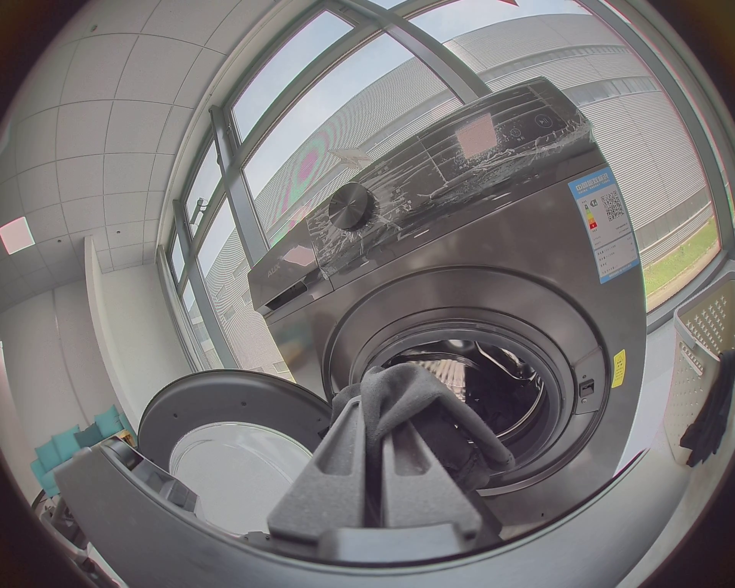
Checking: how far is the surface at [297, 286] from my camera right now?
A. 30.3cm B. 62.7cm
A

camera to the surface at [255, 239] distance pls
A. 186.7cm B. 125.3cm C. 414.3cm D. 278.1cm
B

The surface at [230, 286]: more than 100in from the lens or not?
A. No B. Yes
A

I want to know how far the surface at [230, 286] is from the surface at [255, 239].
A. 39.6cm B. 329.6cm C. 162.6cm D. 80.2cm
D

